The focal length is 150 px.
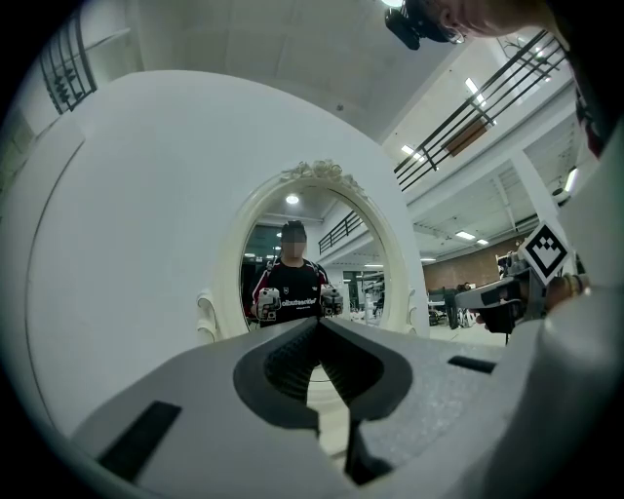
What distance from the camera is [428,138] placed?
208.9 centimetres

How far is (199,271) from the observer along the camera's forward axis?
0.28 m

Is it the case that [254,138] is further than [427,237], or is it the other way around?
[427,237]

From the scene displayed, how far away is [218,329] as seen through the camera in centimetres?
24.8

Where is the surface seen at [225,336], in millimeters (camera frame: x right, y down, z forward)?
(-180, 184, 247)

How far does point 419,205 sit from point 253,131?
112.61 inches

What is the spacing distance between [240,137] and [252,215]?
0.34 meters

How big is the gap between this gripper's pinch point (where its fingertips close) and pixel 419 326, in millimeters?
562

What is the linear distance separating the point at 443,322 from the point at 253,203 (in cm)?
598.7

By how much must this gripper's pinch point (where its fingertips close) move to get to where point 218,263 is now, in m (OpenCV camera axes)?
(-0.217, -0.016, 0.181)

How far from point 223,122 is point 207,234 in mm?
502

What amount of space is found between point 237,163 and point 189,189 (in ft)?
0.52

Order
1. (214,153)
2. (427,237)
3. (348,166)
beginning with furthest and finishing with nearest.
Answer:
1. (427,237)
2. (348,166)
3. (214,153)

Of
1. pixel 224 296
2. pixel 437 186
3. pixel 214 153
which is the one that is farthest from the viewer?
pixel 437 186

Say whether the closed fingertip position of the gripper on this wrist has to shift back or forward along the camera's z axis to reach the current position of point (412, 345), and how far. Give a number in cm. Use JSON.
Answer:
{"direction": "back", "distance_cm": 5.2}

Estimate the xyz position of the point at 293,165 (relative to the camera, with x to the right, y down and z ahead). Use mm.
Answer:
(-65, -267, 443)

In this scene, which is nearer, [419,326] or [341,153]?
[419,326]

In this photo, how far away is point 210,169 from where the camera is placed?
0.35 m

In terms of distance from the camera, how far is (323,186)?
0.47 m

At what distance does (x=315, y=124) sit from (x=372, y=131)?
4.16 meters

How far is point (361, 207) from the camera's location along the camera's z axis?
1.641ft

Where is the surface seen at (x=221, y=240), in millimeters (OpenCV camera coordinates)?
(-213, -15, 307)

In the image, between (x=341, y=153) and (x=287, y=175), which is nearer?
(x=287, y=175)

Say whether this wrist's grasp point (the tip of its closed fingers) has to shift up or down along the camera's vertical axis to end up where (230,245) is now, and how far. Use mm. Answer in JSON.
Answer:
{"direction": "up", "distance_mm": 57}

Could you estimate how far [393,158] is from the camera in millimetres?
4457

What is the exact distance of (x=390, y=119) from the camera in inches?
110.12

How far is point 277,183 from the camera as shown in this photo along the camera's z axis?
15.33 inches
